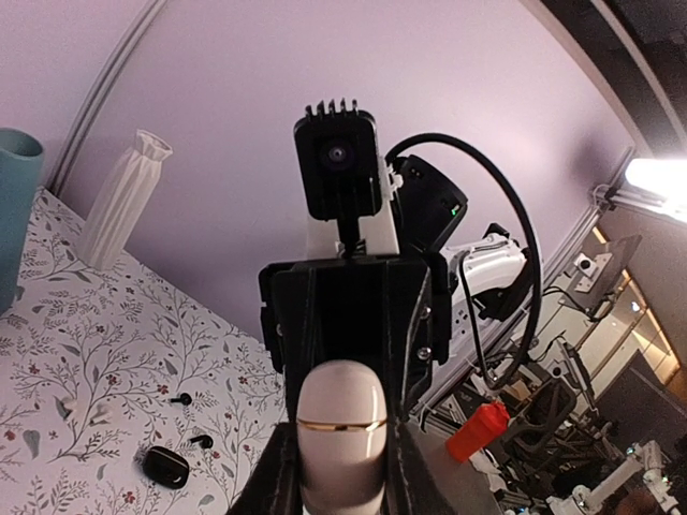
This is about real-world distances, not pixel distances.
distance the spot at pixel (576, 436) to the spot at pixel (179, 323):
335 cm
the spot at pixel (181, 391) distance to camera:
46 cm
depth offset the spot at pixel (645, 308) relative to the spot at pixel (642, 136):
139 cm
